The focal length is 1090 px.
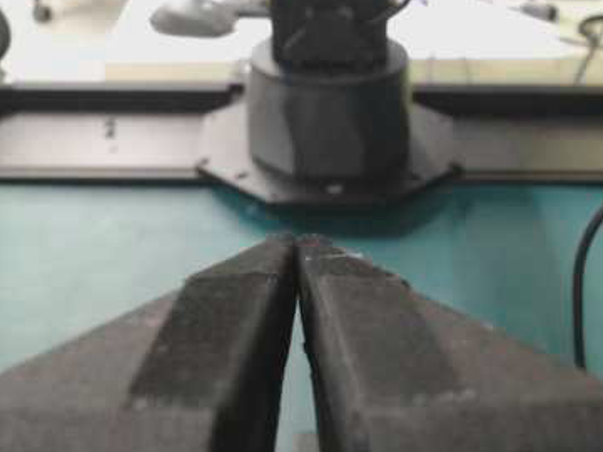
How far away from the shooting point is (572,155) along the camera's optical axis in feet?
2.983

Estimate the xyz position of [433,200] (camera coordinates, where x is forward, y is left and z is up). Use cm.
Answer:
(83.7, -10.2, 1.9)

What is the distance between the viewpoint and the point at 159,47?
1.340 meters

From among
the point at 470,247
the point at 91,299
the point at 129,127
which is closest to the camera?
the point at 91,299

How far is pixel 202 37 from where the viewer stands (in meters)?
1.373

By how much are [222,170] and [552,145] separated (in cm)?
28.8

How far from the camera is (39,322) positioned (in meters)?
0.687

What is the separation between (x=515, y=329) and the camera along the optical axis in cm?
68.4

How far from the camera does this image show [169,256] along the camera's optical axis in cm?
76.2

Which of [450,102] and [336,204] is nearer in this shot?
[336,204]

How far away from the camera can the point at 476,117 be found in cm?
98.0

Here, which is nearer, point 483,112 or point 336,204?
point 336,204

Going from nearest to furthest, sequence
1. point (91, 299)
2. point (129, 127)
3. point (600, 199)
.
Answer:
point (91, 299) < point (600, 199) < point (129, 127)

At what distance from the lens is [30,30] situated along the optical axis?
3.942 metres

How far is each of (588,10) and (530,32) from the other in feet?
0.432

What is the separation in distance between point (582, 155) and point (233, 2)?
704mm

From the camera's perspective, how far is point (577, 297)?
623 mm

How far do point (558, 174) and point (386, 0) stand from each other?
0.219 metres

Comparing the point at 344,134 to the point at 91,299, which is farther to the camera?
the point at 344,134

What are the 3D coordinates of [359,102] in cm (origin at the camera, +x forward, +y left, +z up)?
(79.8, -4.3, 9.1)

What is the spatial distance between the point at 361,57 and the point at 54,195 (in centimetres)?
25.8

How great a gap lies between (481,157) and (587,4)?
1.987 feet

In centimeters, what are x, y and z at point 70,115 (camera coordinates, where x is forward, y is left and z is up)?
(99.3, 20.9, 10.0)
